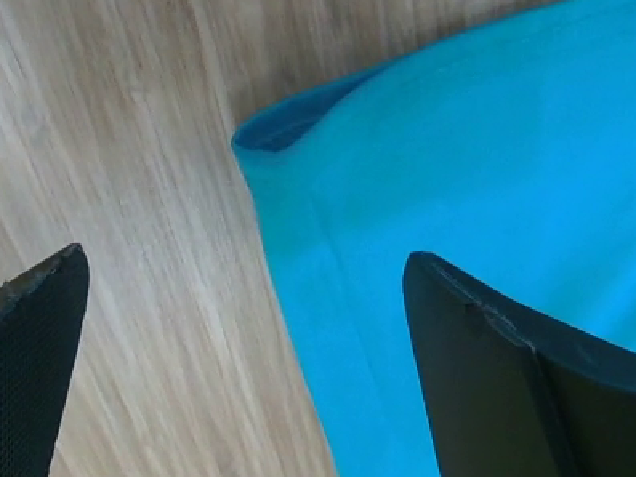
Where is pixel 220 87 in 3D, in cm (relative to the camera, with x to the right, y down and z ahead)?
(-2.6, -4.1, 16.6)

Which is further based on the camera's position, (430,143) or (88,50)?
(430,143)

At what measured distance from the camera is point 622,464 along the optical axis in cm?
7.1

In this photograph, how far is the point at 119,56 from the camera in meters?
0.155

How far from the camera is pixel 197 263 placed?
191mm

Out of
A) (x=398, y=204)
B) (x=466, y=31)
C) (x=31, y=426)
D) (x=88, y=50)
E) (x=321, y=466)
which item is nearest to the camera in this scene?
(x=31, y=426)

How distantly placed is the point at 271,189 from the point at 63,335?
0.240 feet

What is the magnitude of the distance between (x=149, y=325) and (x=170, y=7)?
0.099m

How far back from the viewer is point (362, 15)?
164 millimetres

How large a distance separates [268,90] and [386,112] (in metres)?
0.035

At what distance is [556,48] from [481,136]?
0.105 feet

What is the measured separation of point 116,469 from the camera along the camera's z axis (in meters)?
0.227

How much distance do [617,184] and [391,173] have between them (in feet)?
0.254

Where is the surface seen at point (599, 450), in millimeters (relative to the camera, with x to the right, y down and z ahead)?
(32, 24, 76)

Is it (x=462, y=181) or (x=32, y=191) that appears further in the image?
(x=462, y=181)

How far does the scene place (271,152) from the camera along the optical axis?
0.169 metres

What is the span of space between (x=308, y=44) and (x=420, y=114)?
40 millimetres

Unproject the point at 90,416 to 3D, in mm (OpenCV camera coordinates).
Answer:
(-77, 61, 212)

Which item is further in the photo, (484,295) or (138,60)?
(138,60)

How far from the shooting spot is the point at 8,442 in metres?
0.103

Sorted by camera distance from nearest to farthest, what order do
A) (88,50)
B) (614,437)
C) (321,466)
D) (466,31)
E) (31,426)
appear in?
1. (614,437)
2. (31,426)
3. (88,50)
4. (466,31)
5. (321,466)

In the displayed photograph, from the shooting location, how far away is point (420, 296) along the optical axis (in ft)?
0.476

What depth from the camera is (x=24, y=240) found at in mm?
175
